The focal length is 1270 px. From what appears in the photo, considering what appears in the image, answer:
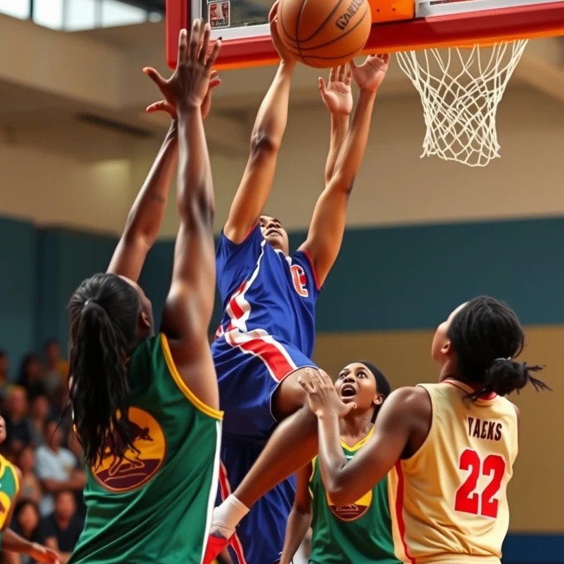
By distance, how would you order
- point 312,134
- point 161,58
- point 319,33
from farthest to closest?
point 312,134
point 161,58
point 319,33

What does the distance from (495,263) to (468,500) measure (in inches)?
411

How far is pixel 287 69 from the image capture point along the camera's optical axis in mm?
4045

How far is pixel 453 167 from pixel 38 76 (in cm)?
465

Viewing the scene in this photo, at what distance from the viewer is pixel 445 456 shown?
314 cm

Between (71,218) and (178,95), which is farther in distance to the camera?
(71,218)

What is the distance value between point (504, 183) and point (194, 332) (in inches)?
430

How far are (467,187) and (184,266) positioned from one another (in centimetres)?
1095

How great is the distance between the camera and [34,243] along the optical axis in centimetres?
1412

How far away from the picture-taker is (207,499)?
110 inches

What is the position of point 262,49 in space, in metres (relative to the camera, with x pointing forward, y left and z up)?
(4.97, 0.08, 0.91)

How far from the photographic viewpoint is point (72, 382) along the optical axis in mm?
2806

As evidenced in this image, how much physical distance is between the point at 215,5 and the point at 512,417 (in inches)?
102

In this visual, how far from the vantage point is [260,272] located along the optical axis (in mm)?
4467

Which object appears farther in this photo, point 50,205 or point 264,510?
point 50,205

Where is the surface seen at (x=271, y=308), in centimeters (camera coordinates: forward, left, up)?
(444, 4, -9)

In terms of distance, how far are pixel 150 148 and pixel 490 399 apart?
12.2 m

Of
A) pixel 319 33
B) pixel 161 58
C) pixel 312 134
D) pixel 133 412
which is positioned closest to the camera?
pixel 133 412

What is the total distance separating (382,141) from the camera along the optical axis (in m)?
13.8

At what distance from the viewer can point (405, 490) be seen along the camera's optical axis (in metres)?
3.20

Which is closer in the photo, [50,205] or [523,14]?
[523,14]

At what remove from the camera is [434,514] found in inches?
124

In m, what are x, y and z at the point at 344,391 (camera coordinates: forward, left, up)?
(5.08, -0.25, -0.44)
